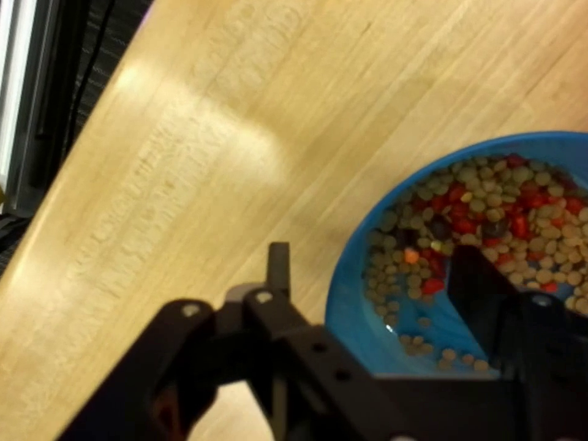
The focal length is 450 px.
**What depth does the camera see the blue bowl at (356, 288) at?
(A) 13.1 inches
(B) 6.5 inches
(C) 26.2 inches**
(B)

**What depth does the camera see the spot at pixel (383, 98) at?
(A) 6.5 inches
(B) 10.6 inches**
(A)

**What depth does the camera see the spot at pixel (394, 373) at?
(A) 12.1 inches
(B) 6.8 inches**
(B)

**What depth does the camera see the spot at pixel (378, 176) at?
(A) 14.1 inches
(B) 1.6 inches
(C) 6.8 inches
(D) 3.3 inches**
(C)

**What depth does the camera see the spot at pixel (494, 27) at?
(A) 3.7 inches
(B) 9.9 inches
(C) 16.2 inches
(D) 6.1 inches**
(D)

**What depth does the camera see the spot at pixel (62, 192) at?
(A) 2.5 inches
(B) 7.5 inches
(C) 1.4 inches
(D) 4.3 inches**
(B)

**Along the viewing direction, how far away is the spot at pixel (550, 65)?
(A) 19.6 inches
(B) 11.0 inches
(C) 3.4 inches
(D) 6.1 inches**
(D)

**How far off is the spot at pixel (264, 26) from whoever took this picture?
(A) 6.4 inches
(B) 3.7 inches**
(A)

